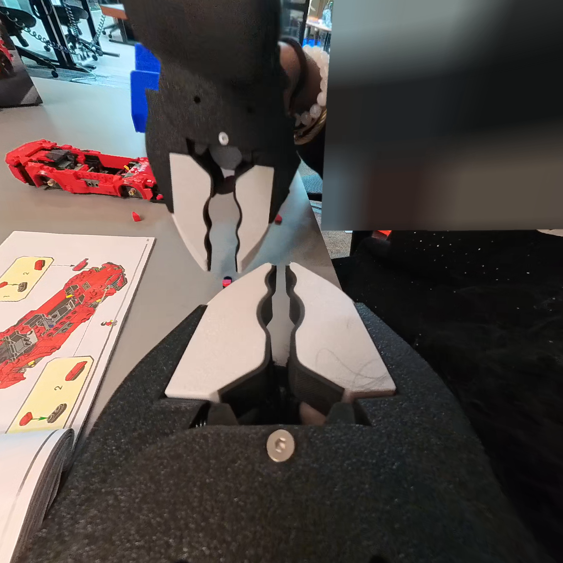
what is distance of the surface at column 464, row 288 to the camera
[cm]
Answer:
21
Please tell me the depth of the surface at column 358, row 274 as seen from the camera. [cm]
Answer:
28
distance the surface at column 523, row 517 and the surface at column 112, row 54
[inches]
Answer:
225
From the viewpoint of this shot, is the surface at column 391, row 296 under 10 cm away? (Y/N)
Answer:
N
